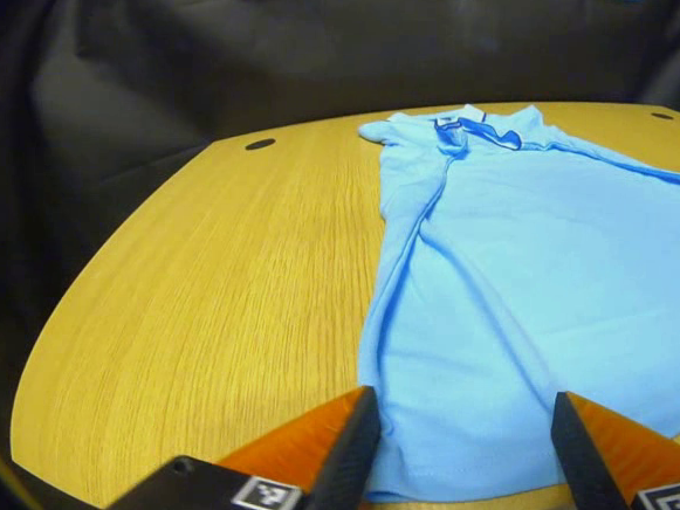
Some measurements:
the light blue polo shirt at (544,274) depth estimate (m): 0.19
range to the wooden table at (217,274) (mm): 268
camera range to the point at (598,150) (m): 0.33
